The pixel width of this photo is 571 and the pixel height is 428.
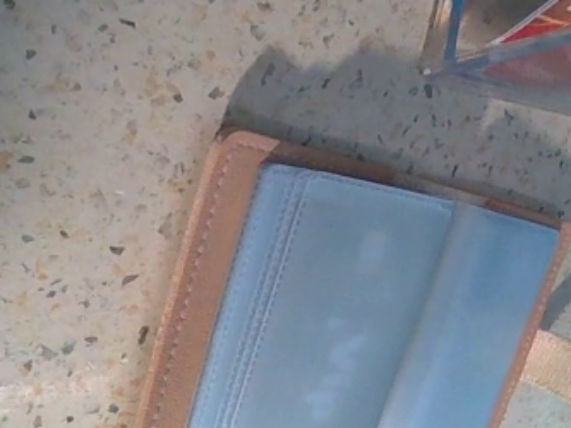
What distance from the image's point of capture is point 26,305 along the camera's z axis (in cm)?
12.3

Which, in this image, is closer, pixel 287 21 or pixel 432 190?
pixel 287 21

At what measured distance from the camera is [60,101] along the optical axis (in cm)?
11.6

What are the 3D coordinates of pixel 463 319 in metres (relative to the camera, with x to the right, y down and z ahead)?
(0.054, 0.032, 0.205)

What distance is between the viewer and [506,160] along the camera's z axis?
0.213 m

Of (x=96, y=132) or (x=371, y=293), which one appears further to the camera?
(x=371, y=293)

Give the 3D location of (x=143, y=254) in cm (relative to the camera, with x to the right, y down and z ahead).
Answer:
(-2.9, 0.8, 13.7)

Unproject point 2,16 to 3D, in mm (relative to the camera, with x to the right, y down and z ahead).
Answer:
(-46, -32, 106)

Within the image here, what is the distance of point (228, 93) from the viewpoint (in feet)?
0.454

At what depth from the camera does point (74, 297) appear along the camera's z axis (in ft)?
0.424

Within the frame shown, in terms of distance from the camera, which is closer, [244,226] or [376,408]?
[244,226]

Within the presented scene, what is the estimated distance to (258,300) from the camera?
148 millimetres

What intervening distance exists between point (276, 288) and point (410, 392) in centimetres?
7.3

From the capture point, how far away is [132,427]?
14.9cm

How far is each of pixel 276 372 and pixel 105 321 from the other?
44 millimetres

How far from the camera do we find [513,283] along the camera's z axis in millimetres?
219

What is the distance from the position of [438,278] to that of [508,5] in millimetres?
76

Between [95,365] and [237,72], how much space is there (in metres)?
0.068

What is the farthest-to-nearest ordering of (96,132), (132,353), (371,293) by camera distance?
(371,293)
(132,353)
(96,132)

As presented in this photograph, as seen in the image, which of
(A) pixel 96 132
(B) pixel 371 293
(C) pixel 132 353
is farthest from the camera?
(B) pixel 371 293

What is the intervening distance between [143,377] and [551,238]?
148mm

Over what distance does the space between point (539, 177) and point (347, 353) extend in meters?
0.102

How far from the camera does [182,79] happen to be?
0.131m
